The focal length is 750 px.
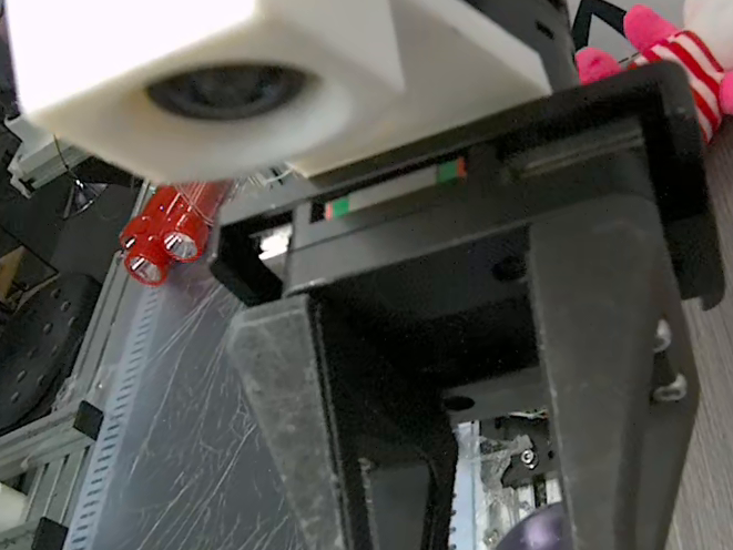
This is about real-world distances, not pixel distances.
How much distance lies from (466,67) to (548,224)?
0.027 meters

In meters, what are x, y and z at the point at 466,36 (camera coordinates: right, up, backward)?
(0.015, 0.032, -0.111)

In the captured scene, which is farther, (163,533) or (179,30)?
(163,533)

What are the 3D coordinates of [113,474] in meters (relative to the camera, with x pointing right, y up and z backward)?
(-0.231, -0.177, -0.723)

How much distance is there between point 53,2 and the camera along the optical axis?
0.078 metres

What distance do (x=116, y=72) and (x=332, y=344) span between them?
0.252 ft

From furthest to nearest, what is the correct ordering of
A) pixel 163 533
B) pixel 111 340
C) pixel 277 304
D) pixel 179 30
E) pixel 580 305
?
pixel 111 340 > pixel 163 533 > pixel 277 304 > pixel 580 305 > pixel 179 30

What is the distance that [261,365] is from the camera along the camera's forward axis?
0.472ft

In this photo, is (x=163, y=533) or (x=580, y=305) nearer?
(x=580, y=305)

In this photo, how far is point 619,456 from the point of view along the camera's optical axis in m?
0.109

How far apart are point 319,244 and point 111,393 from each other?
71.4cm

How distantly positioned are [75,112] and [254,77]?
0.017m

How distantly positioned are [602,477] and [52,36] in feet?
0.290

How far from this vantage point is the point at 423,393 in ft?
0.581

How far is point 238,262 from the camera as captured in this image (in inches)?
6.62

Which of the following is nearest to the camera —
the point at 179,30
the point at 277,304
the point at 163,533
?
the point at 179,30

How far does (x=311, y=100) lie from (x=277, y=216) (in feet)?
0.266

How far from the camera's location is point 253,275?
0.167 m

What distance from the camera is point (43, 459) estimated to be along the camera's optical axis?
78.8 centimetres

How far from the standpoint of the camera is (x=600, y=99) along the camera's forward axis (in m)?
0.131

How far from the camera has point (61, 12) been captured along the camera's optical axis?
3.05 inches

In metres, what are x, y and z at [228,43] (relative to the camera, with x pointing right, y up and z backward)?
(-0.012, 0.019, -0.072)

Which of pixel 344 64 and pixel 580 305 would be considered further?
pixel 580 305
